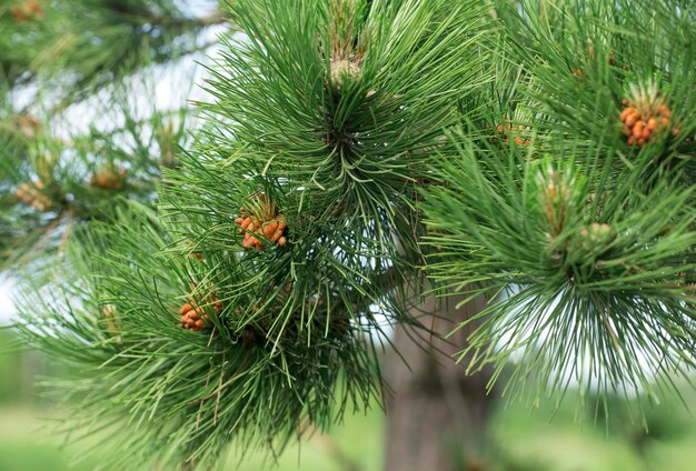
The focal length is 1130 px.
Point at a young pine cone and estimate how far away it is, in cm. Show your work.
Pixel: (645, 114)
Opposite edges: (644, 144), (649, 82)
Apparent span = √((649 - 644)² + (144 - 82)²) = 62 px
Real span ≈ 5.8 cm
Distance from the camera = focal length × real span / apparent span = 1130 × 5.8 / 62 = 105.7 cm
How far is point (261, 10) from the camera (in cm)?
117.6
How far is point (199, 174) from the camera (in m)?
1.226
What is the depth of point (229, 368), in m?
1.312
